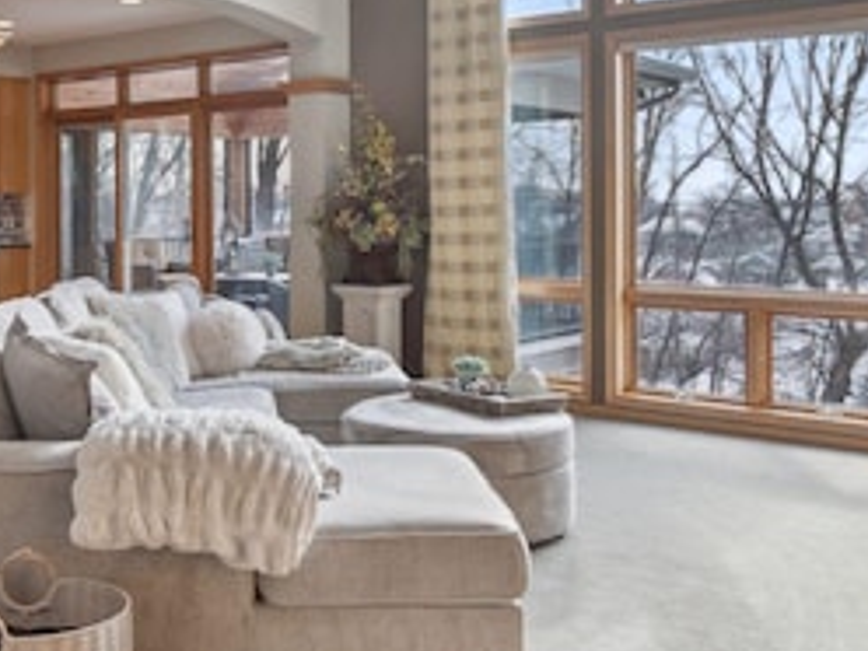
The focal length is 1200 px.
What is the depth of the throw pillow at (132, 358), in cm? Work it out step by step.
Opposite edges: (83, 321), (177, 401)
Actual span ≈ 40.5 cm
Apparent span = sqrt((177 - 83)^2 + (401 - 321)^2) = 123 px
Distance = focal length * actual span / apparent span = 1200 * 40.5 / 123 = 395.1 cm
